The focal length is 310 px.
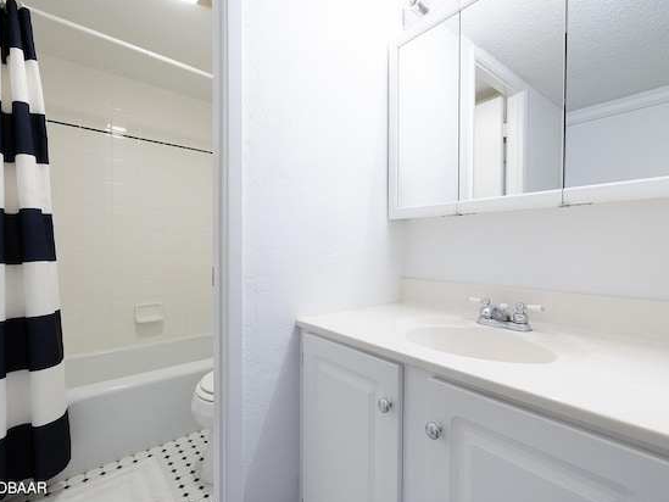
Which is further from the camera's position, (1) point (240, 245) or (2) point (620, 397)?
(1) point (240, 245)

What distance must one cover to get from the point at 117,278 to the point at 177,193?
0.72 metres

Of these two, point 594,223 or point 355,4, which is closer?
point 594,223

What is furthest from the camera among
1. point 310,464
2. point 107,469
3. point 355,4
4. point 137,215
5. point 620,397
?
point 137,215

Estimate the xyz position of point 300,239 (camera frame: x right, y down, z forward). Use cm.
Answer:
(-11, -4, 101)

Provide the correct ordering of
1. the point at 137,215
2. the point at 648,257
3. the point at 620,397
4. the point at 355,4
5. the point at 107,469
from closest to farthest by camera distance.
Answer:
1. the point at 620,397
2. the point at 648,257
3. the point at 355,4
4. the point at 107,469
5. the point at 137,215

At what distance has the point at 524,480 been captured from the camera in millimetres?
506

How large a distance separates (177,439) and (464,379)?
1.75m

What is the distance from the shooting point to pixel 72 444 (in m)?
1.42

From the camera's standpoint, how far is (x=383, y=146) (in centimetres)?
125

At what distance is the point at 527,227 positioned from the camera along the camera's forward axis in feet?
3.35

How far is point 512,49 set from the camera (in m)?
1.00

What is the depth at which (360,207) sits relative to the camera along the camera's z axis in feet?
3.88

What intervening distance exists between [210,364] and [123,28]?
1922mm

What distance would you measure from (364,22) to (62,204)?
200 cm

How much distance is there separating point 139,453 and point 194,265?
127 centimetres

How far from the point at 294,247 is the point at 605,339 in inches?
35.1

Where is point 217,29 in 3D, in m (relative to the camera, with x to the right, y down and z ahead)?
(-0.32, -0.61, 0.87)

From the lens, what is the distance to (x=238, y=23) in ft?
2.85

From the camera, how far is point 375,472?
2.47 feet

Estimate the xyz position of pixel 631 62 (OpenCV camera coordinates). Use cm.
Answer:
(76, -48, 79)

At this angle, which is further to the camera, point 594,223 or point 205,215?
point 205,215

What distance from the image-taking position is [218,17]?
0.87 m
